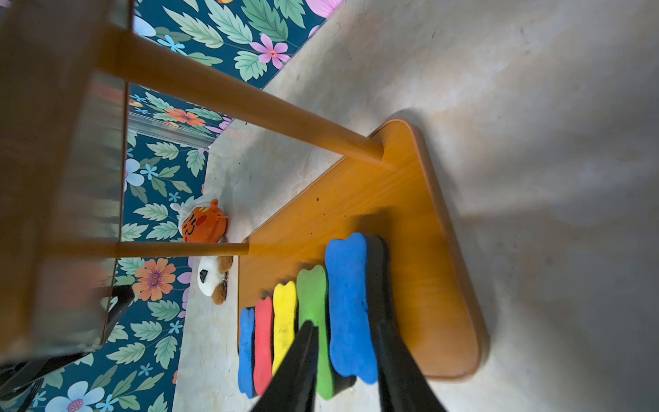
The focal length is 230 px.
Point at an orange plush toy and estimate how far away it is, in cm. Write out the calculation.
Location: (203, 223)
Endpoints: (178, 227), (225, 215)
Apparent span = √((225 - 178)² + (227 - 215)²) = 49 px
Real span ≈ 9.0 cm
Depth = focal length × real span / apparent span = 230 × 9.0 / 49 = 42.2 cm
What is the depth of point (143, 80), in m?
0.079
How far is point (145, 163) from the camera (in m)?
0.648
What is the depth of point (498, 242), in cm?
10.7
